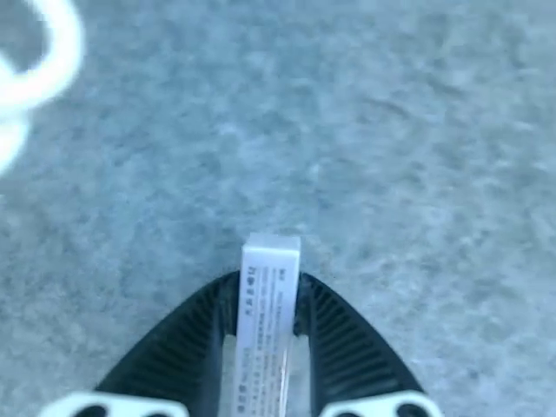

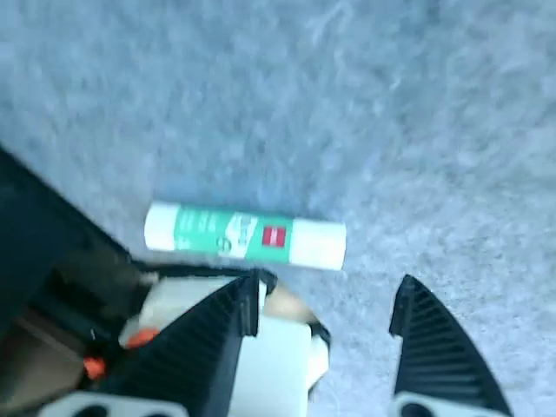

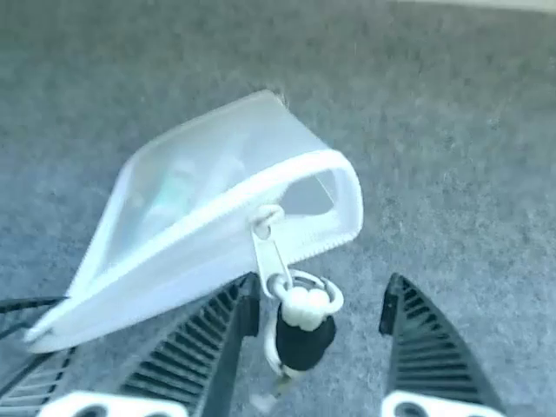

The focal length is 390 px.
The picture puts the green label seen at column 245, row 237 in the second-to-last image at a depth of 16.0 centimetres.
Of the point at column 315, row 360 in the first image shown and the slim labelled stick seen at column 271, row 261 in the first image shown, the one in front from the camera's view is the point at column 315, row 360 in the first image shown.
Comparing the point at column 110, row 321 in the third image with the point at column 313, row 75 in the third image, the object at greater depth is the point at column 313, row 75 in the third image.
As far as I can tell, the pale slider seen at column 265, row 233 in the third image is 12.3 centimetres from the camera.
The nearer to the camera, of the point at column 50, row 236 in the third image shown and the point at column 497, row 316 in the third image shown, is the point at column 497, row 316 in the third image shown.
